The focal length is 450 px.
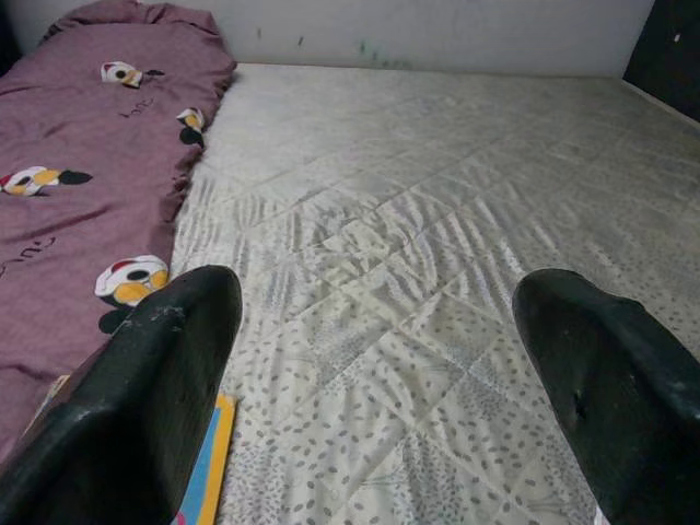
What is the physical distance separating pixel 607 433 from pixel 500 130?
105.0 centimetres

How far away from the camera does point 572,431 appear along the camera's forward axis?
8.0cm

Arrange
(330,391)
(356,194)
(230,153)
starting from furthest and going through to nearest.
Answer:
(230,153) > (356,194) > (330,391)

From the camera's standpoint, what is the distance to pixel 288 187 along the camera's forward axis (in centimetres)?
76.7

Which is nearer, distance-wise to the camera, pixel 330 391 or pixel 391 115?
pixel 330 391

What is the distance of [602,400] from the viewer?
69mm

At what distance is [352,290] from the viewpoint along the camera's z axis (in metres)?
0.58

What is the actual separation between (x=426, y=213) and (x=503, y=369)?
312mm

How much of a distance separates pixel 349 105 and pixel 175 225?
583 millimetres

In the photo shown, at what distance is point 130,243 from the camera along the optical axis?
23.20 inches

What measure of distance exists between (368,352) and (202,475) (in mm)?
205

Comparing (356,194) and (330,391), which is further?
(356,194)

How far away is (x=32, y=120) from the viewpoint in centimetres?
84.5

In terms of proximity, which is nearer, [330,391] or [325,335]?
[330,391]

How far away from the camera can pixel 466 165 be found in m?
0.87

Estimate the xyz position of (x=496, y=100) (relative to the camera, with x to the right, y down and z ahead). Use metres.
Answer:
(0.384, -0.438, 1.179)

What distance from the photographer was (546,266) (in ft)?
2.09

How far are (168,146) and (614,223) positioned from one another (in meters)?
0.79

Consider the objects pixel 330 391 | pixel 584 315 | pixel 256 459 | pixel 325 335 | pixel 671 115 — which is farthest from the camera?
pixel 671 115

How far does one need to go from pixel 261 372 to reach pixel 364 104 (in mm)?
806

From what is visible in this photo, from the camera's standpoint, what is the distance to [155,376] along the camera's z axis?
6.2 centimetres

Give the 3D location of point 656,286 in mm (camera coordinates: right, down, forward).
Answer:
(431, 31, 623)

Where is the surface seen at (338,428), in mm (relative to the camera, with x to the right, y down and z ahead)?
(-13, 158, 427)
